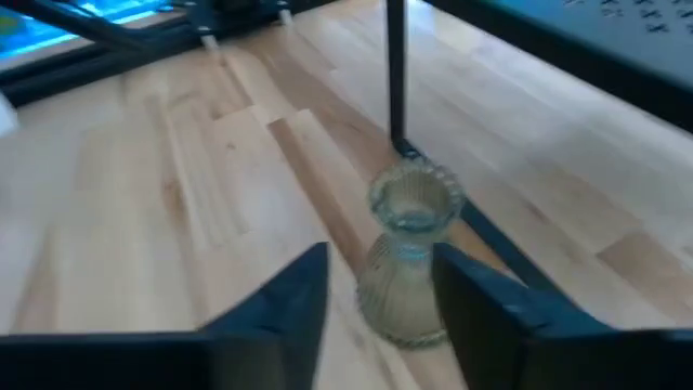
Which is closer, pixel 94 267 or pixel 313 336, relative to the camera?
pixel 313 336

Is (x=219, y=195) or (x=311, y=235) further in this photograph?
(x=219, y=195)

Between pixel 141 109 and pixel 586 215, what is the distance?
428 mm

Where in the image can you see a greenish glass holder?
(409, 255)

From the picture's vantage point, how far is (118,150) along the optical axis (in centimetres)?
33.8

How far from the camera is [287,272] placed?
0.08 meters

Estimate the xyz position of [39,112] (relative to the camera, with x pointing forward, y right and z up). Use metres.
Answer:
(0.405, -0.368, 0.099)

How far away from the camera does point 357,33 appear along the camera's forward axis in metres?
0.44

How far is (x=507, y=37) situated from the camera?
0.14 metres

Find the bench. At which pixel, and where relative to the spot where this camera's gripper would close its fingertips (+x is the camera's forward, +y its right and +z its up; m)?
[162,217], offset (0.165, -0.161, 0.002)

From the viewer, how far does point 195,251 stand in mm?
248

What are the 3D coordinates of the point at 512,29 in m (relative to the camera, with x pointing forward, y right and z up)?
(0.137, 0.062, 0.066)

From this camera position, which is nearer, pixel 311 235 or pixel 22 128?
pixel 311 235

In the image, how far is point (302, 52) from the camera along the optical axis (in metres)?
0.42

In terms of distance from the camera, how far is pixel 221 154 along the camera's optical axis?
1.032 ft

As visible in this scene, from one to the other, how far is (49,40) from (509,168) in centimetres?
65.5

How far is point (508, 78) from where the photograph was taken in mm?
335

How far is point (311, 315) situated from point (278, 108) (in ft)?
0.99

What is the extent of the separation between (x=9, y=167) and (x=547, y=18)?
18.26 inches
